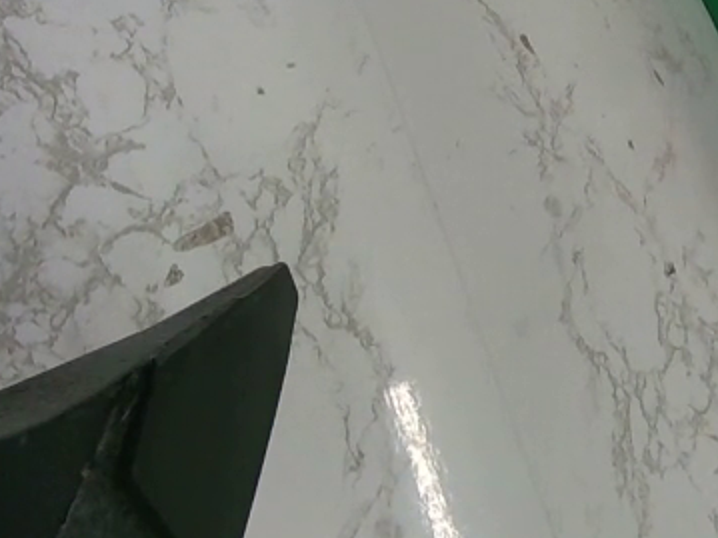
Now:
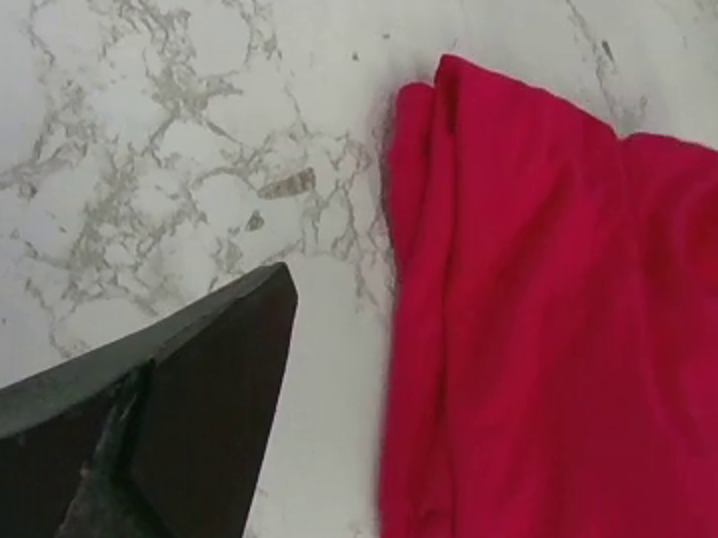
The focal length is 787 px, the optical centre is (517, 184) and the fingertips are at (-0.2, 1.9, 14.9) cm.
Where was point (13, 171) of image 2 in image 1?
out of view
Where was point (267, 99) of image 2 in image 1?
[171, 148]
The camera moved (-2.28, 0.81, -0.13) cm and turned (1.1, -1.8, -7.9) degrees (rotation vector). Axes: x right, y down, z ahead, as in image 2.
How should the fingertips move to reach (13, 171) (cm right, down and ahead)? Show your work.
In image 1: out of view, so can't triangulate
Depth by eye ≈ 23.7 cm
Right of the camera ≈ -15.4 cm
Down from the camera ≈ -0.4 cm
Offset = (right, down, depth) - fingertips = (-15.4, -0.4, 23.7) - (-0.2, 1.9, 14.9) = (-15.2, -2.3, 8.8) cm
Between the fingers? no
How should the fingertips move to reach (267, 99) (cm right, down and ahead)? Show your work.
In image 1: (171, 148)
Lens distortion: small
Corrected for the turn = (171, 148) rotated by (-1.1, 1.8, 7.9) degrees = (207, 119)
Disparity in x = 207 - 267 = -60 px
Pixels from centre = 207 - 517 = -310 px
Depth = (focal length * move right - pixels from centre * move ahead) / disparity = (787 * (-2.28) - (-310) * (-0.13)) / (-60) = (-1794.36 - 40.3) / (-60) = -1834.66 / (-60) = 30.6 cm
Right of the camera = (x - centre x) * depth / focal length = (267 - 517) * 30.6 / 787 = -9.7 cm
Down from the camera = (y - centre y) * depth / focal length = (99 - 184) * 30.6 / 787 = -3.3 cm
Offset = (right, down, depth) - fingertips = (-9.7, -3.3, 30.6) - (-0.2, 1.9, 14.9) = (-9.5, -5.2, 15.7) cm
Between the fingers? no
